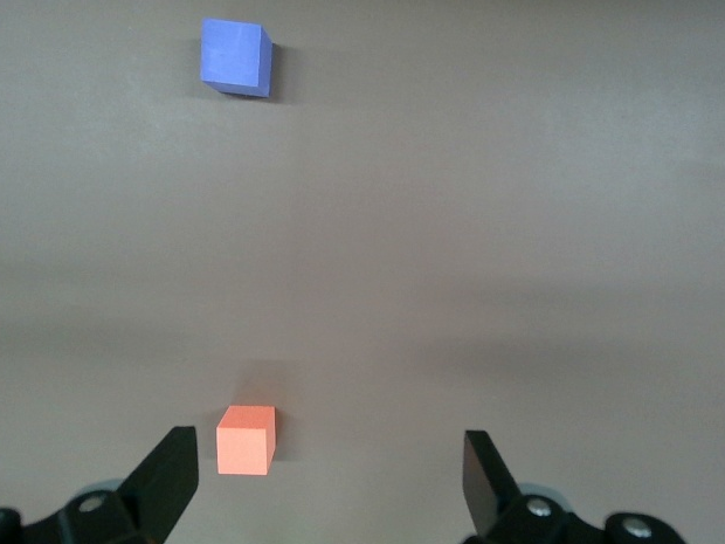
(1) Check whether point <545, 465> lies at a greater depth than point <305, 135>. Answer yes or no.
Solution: yes
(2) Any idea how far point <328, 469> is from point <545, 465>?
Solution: 30.2cm
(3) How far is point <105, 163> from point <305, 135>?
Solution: 24.0cm
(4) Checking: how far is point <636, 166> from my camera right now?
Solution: 54.7cm
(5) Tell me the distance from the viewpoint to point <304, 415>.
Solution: 60.3cm
